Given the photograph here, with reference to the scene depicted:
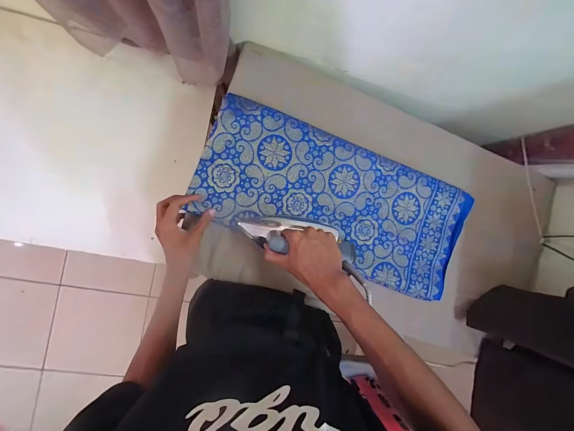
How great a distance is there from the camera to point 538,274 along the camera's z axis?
2.203ft

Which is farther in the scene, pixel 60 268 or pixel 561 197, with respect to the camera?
pixel 60 268

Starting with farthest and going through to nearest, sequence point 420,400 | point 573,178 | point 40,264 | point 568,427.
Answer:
point 40,264, point 573,178, point 568,427, point 420,400

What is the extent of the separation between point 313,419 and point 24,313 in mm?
1683

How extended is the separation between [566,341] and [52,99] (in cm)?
112.0

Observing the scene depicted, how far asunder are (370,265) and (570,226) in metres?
0.50

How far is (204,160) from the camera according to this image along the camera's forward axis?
49.3 cm

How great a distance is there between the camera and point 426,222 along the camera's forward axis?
57.6cm

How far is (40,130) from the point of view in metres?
0.60

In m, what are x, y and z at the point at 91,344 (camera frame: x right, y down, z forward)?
(-1.062, 0.699, 1.406)

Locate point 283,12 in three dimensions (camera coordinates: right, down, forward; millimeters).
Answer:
(-6, -376, 481)

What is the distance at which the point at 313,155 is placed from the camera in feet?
1.72

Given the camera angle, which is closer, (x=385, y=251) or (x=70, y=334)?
(x=385, y=251)

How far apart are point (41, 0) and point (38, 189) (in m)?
0.39

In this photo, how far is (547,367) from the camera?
514 mm

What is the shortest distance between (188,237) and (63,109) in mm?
482

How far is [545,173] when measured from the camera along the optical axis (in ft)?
2.13

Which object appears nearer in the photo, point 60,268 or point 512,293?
point 512,293

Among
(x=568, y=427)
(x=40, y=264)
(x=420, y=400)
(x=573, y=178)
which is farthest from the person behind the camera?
(x=40, y=264)

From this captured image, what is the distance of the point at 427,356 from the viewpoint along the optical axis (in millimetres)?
694

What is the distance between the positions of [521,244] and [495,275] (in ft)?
0.33

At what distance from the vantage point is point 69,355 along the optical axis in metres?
1.35

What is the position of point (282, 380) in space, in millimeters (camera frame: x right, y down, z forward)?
(-5, 188, 296)
